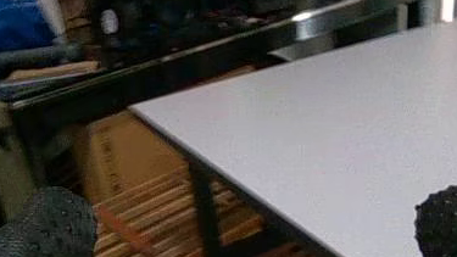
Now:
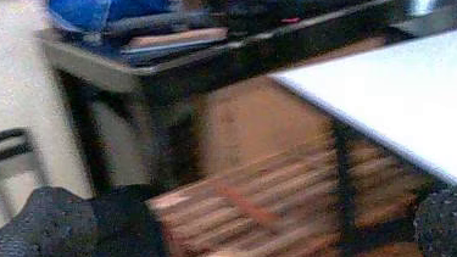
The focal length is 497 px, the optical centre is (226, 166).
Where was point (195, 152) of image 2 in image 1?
[78, 182]
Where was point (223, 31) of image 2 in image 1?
[98, 64]
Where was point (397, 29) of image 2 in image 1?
[273, 56]
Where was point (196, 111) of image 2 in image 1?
[77, 142]
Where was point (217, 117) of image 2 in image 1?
[99, 147]
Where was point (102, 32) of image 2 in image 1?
out of view
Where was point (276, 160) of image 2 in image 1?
[156, 185]
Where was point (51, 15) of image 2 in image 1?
out of view
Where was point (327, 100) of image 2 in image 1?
[175, 128]
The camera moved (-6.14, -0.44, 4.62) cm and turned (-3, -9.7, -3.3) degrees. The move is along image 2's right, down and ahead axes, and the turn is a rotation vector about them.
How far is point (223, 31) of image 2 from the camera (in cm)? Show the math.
Same point in image 1: (98, 64)
Lens distortion: small
Without the rotation = (98, 64) rotated by (3, 9.7, 3.3) degrees = (190, 35)
Disparity in x = 190 - 223 = -33 px
Pixels from centre = 190 - 226 = -36 px
Depth = (focal length * move right - pixels from centre * move ahead) / disparity = (497 * (-6.14) - (-36) * 4.62) / (-33) = (-3051.58 - (-166.32)) / (-33) = -2885.26 / (-33) = 87.4 cm
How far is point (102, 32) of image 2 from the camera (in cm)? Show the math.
Same point in image 1: out of view, so can't triangulate
Estimated depth ~ 100.9 cm
